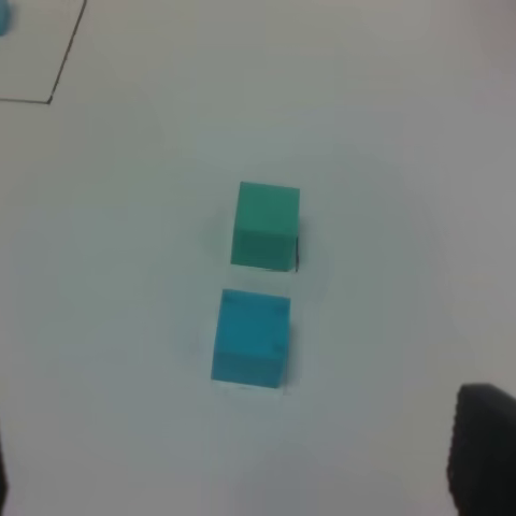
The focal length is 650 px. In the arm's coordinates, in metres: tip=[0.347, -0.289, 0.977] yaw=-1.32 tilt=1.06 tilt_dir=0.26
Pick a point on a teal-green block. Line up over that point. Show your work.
Teal-green block: at (266, 223)
Where the gripper would land: below the image
Gap right in the image ≈ 0.037 m
Gap up in the image ≈ 0.218 m
Image right, in the arm's axes = (cos(yaw), sin(yaw)) = (cos(-1.32), sin(-1.32)) = (0.248, -0.969)
Image up, in the arm's axes = (-sin(yaw), cos(yaw)) = (0.969, 0.248)
Move = gap right · image right + gap up · image up = 0.037 · (0.248, -0.969) + 0.218 · (0.969, 0.248) = (0.220, 0.018) m
New position = tip + move = (0.347, -0.289) + (0.220, 0.018) = (0.567, -0.271) m
Distance to move = √(0.220² + 0.018²) = 0.221 m
Lined up to begin with (within 0.02 m)? 0.221 ≥ 0.02, so no
